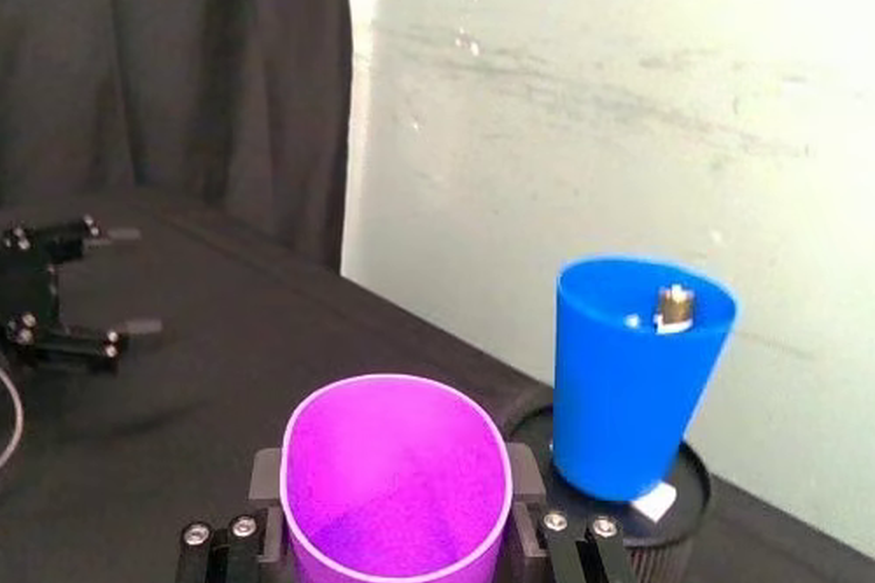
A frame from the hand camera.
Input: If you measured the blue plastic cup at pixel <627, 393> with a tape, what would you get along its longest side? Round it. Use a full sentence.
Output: The object referred to as the blue plastic cup at pixel <627, 393> is roughly 4 inches long.
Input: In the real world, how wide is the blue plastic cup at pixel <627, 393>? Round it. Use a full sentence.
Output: A gripper closing on the blue plastic cup at pixel <627, 393> needs an opening of about 2 inches.
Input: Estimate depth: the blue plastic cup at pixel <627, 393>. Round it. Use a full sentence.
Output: The z-distance from the camera to the blue plastic cup at pixel <627, 393> is 9 inches.
